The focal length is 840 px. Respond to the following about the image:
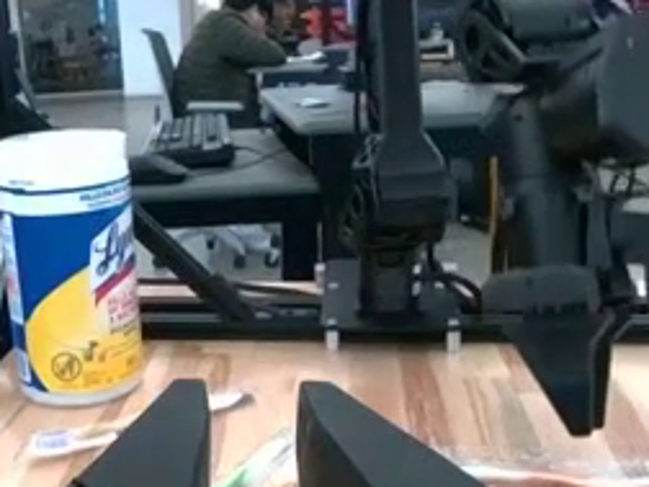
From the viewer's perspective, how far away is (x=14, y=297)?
2.091 feet

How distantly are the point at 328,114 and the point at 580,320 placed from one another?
80.9 cm

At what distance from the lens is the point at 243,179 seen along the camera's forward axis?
1199mm

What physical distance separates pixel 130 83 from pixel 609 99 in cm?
532.0

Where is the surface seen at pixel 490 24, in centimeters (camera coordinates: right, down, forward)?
(10.0, -13.6, 55.3)

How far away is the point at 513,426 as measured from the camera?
0.636 metres

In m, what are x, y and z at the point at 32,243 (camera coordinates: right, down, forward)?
(-0.223, 0.000, 0.612)

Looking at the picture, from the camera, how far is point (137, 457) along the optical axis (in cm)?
7.9

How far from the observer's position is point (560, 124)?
502 millimetres

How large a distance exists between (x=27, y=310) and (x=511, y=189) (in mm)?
366

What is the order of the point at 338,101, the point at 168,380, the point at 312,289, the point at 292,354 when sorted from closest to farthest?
the point at 168,380
the point at 292,354
the point at 312,289
the point at 338,101

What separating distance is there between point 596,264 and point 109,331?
1.156ft

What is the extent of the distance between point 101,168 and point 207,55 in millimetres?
2899

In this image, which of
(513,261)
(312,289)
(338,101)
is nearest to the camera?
(513,261)

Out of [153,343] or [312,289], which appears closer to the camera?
[153,343]

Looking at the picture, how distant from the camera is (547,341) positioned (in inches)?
20.49

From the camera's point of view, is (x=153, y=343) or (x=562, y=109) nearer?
(x=562, y=109)

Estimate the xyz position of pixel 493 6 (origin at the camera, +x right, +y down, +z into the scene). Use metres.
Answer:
(0.101, -0.147, 0.553)

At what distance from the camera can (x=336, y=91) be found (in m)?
1.508

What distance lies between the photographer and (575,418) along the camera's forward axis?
0.521 meters

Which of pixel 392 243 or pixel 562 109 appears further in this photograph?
pixel 392 243

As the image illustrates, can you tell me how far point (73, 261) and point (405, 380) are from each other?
288mm

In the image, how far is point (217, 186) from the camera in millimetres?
1161
